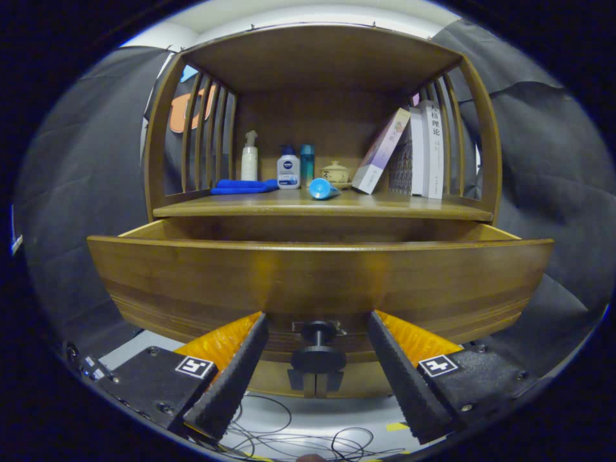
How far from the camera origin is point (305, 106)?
0.494 meters

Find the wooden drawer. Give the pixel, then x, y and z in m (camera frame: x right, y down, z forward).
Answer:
(321, 276), at (0.008, 0.034, 0.132)

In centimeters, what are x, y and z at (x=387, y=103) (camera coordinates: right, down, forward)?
(22.9, -43.9, 46.4)

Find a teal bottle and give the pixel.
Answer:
(306, 163)

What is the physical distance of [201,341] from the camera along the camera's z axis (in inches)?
3.59

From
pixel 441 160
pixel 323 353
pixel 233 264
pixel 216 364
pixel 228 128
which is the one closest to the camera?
pixel 216 364

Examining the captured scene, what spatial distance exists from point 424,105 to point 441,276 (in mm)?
433

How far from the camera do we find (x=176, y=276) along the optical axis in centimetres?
14.0

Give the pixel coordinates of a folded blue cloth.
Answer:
(244, 187)

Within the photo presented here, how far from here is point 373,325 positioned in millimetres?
123

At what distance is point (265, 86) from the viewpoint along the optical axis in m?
0.442

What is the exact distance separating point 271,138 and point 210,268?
1.711 ft

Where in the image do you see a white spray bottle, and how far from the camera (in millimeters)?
(249, 158), 510 millimeters

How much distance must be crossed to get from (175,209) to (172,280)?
6.70 inches

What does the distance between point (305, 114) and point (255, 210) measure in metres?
0.441

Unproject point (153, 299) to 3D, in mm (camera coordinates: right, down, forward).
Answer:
(-159, 78, 152)

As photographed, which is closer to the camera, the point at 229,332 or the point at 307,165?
the point at 229,332

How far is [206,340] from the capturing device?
0.094 metres

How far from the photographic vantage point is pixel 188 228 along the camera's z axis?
12.68 inches

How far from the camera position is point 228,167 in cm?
53.8

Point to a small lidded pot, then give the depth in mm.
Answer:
[334, 172], 472 mm
